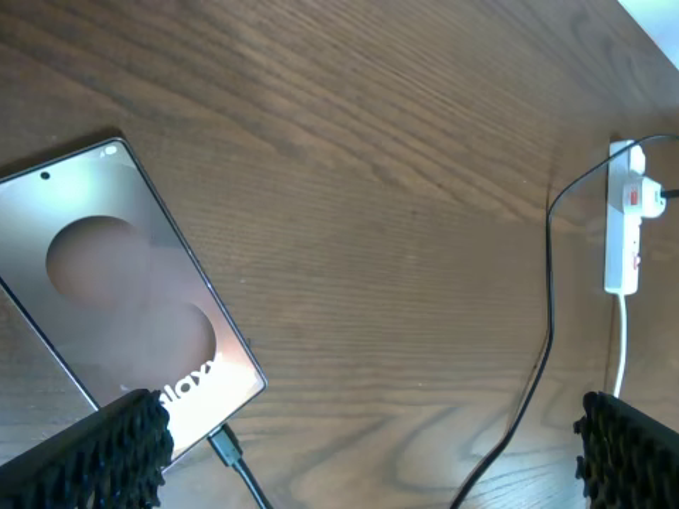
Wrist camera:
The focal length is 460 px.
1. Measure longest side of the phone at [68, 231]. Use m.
0.160 m.
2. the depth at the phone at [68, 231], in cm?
21.4 cm.
